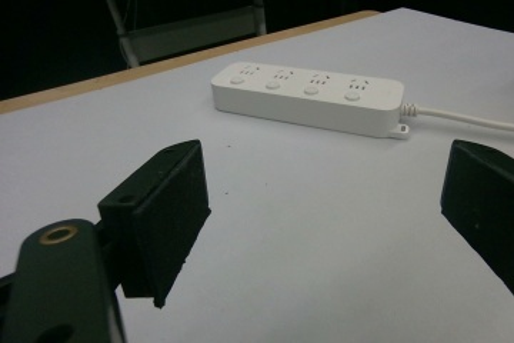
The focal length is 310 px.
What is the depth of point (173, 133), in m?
0.32
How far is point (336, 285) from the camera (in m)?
0.18
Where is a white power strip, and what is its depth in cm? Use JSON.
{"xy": [329, 100], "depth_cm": 29.6}
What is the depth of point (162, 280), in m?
0.08
